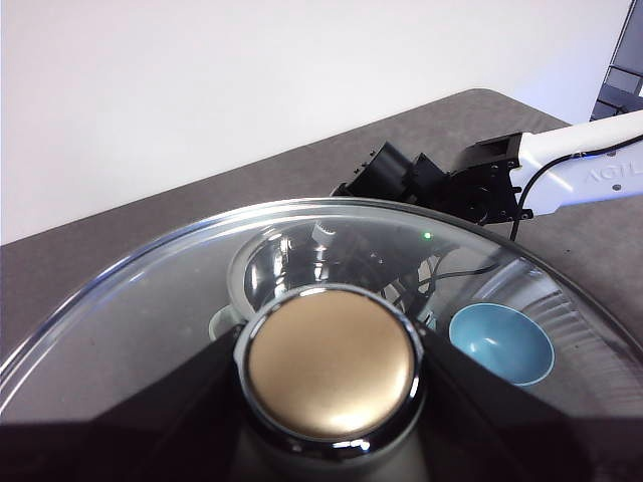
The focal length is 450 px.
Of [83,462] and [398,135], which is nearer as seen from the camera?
[83,462]

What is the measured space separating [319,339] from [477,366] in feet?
0.115

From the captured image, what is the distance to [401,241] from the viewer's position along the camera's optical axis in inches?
8.81

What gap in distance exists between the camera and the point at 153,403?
0.279 ft

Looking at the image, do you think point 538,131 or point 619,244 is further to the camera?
point 538,131

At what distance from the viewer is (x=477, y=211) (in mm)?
449

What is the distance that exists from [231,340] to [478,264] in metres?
0.146

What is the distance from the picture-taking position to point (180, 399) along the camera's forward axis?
0.087m

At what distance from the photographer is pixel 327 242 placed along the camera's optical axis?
0.720 feet

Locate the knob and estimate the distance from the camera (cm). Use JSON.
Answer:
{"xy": [331, 363], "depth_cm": 9.6}

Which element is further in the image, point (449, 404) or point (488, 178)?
point (488, 178)

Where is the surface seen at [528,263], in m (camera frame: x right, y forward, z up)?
(0.091, 0.209, -0.010)

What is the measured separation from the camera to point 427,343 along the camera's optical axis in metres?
0.112

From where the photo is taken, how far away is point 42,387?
171 millimetres

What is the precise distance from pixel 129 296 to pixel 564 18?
4.719 ft

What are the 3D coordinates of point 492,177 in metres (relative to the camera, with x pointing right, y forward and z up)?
(0.152, 0.423, 0.059)

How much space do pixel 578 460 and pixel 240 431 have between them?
81 mm

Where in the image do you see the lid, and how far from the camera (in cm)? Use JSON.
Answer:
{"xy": [151, 311], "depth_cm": 19.5}

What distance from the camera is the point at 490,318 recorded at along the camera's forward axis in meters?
0.574
